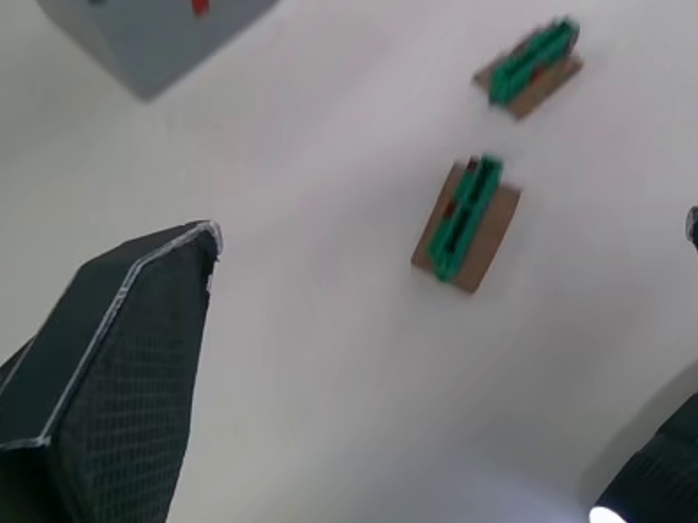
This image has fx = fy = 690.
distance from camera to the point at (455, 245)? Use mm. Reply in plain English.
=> The depth is 223 millimeters.
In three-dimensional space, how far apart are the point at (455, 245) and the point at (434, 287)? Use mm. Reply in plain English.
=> That's roughly 15 millimeters.
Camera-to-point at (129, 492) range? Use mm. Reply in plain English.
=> About 75 millimeters.
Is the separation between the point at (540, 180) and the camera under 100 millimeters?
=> no
